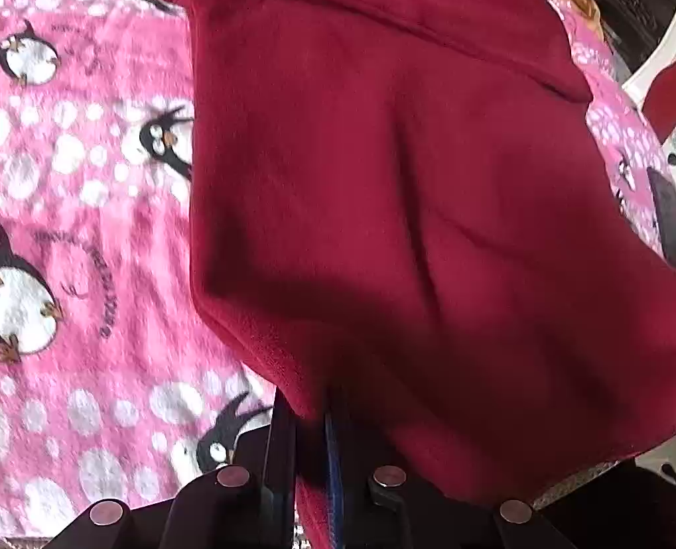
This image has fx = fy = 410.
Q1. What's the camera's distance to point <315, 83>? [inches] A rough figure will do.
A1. 8 in

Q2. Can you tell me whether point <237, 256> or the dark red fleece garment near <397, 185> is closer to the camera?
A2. Point <237, 256>

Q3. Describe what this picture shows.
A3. A black gripper holds the edge of a dark red piece of fabric lying on a pink bedspread printed with penguins and pale spots.

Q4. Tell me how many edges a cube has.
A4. A cube has twelve edges.

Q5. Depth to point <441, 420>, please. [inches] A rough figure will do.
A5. 6 in

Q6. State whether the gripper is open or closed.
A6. Nearly closed, pinching the fabric

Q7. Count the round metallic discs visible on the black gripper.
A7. Four discs

